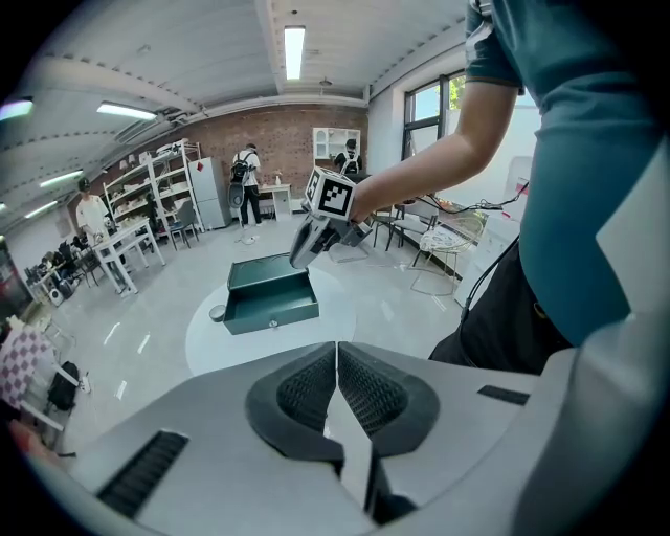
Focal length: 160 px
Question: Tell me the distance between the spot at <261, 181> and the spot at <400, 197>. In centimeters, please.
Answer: 430.7 centimeters

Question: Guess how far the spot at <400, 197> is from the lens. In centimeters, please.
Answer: 28.6 centimeters

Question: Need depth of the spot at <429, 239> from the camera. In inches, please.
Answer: 62.4 inches

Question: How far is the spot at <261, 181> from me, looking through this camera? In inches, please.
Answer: 139.7 inches

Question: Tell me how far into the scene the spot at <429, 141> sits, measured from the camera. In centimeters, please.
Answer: 215.5 centimeters

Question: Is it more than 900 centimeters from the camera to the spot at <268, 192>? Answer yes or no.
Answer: no

